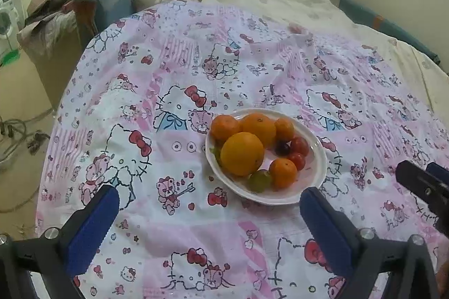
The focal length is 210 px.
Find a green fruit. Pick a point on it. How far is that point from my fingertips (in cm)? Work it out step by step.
Where the fingertips would meet: pixel (208, 182), depth: about 13.1 cm
Green fruit: pixel (259, 181), depth: about 28.3 cm
Forward = object depth - fingertip depth = 28.3 - 13.1 = 15.2 cm
Right of the fingertips: about 7.0 cm
Down from the fingertips: about 4.0 cm
Total distance = sqrt(forward^2 + right^2 + down^2) = sqrt(15.2^2 + 7.0^2 + 4.0^2) = 17.2 cm
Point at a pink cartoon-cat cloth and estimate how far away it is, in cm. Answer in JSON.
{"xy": [173, 237], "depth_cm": 22.4}
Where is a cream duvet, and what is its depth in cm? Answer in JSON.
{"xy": [294, 1], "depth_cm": 109.0}
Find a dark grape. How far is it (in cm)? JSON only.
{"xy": [283, 149], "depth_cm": 34.4}
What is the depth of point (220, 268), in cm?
20.7
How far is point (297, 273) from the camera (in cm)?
20.1
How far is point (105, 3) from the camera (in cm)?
39.4
